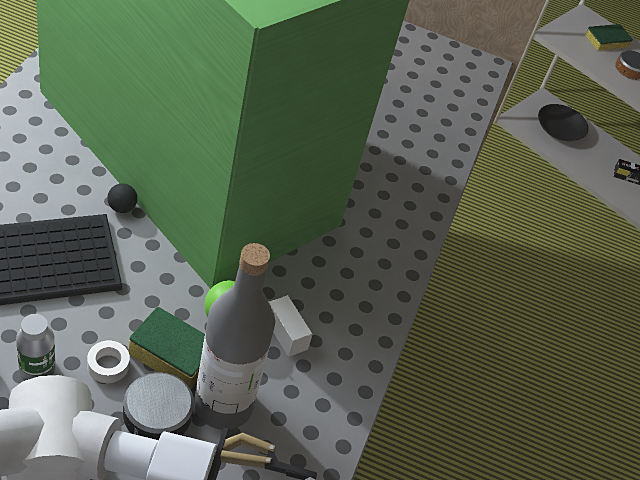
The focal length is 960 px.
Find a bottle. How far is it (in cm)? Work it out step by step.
Pixel: (35, 347)
Edge pixels: (17, 348), (54, 344)
Size in the image = √((54 - 17)² + (348 - 344)²) = 37 px
Physical size ≈ 4.2 cm
Depth = focal length · physical size / size in the image = 960 · 4.2 / 37 = 109.0 cm
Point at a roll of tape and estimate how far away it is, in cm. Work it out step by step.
Pixel: (108, 372)
Edge pixels: (87, 362), (128, 362)
Size in the image = 128 - 87 = 41 px
Physical size ≈ 5.0 cm
Depth = focal length · physical size / size in the image = 960 · 5.0 / 41 = 117.1 cm
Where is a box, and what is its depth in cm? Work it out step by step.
Pixel: (290, 326)
Edge pixels: (272, 300), (303, 350)
Size in the image = √((303 - 272)² + (350 - 300)²) = 59 px
Physical size ≈ 7.9 cm
Depth = focal length · physical size / size in the image = 960 · 7.9 / 59 = 128.5 cm
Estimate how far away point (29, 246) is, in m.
1.30
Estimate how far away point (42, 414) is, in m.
1.04
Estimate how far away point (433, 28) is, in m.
1.82
